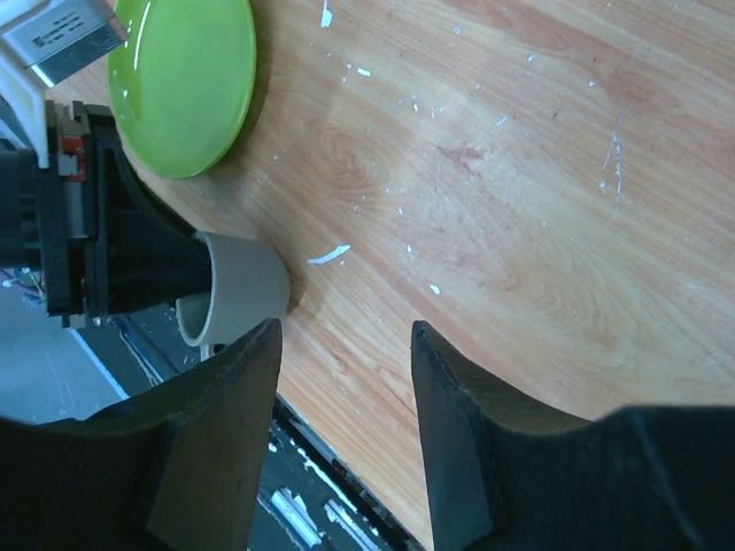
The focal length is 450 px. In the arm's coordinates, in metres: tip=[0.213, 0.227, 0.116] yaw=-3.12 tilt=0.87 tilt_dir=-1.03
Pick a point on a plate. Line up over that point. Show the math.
Plate: pixel (182, 74)
Spot straight below the gripper: (452, 286)
Offset right in the image ≈ -0.197 m
Offset up in the image ≈ 0.135 m
Image right, in the arm's axes = (cos(yaw), sin(yaw)) = (cos(-3.12), sin(-3.12)) = (-1.000, -0.022)
Image up, in the arm's axes = (-sin(yaw), cos(yaw)) = (0.022, -1.000)
Move = offset right × image right + offset up × image up = -0.197 × (-1.000, -0.022) + 0.135 × (0.022, -1.000) = (0.200, -0.131) m
Goal = tip + move = (0.213, 0.227) + (0.200, -0.131) = (0.413, 0.096) m
Length of the move = √(0.200² + (-0.131)²) = 0.239 m
Lined up before moving (within 0.02 m)? 0.239 ≥ 0.02, so no
